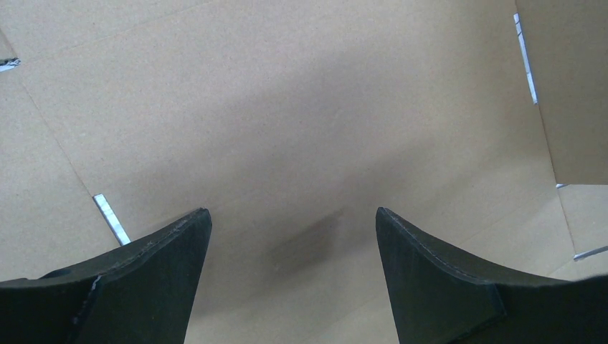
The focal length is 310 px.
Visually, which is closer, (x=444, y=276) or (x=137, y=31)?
(x=444, y=276)

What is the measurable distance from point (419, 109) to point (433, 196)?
0.174ft

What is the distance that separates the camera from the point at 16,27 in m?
0.125

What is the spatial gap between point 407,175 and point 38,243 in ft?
0.608

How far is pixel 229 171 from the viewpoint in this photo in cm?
15.4

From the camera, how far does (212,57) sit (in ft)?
0.480

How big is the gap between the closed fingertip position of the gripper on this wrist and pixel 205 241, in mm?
41

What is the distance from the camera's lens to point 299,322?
17.3cm

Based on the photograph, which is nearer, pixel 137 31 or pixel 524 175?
pixel 137 31

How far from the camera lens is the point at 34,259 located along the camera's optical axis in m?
0.134

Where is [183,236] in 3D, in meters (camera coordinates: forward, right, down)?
(0.115, -0.046, 0.023)

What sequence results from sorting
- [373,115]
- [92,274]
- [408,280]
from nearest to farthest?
[92,274] < [408,280] < [373,115]

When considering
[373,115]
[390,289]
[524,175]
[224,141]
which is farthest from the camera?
[524,175]

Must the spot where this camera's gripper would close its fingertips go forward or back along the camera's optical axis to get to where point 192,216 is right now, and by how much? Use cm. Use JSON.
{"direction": "back", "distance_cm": 1.8}

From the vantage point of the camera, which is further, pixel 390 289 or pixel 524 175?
pixel 524 175

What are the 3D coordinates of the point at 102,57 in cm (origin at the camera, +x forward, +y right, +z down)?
(13.4, -8.9, -5.1)

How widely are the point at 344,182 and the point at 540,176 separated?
0.479 feet

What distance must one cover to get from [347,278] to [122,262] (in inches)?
4.95

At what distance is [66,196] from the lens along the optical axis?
0.444 ft

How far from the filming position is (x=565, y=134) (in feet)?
0.654

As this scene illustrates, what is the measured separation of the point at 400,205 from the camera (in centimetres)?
18.3

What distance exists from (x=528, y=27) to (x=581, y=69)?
1.56 inches

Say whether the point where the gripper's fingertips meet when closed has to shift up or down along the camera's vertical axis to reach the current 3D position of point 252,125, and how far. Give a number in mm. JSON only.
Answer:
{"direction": "up", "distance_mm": 44}

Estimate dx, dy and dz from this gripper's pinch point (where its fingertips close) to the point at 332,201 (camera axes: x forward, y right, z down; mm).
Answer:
(21, 21, -5)

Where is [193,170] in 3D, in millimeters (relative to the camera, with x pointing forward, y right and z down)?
(149, -54, -2)

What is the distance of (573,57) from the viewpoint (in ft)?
0.590

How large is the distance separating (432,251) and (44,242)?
0.158 metres
